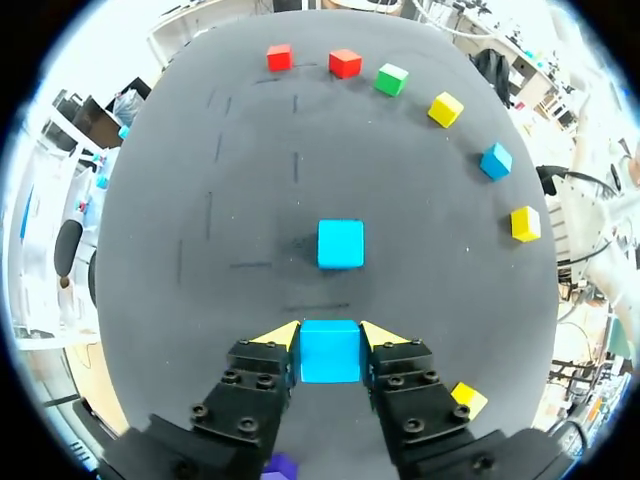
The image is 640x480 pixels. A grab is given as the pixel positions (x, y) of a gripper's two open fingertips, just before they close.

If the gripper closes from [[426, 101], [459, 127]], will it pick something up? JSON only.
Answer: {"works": true}

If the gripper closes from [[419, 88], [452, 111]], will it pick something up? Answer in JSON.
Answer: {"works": false, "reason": "finger_hits_object"}

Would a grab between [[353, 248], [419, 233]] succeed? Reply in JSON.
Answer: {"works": false, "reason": "finger_hits_object"}

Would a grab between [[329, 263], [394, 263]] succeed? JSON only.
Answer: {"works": false, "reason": "finger_hits_object"}

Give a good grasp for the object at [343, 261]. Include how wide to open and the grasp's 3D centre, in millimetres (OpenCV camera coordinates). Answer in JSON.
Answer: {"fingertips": [[304, 248], [371, 249]], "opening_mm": 52, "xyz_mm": [7, 4, 162]}

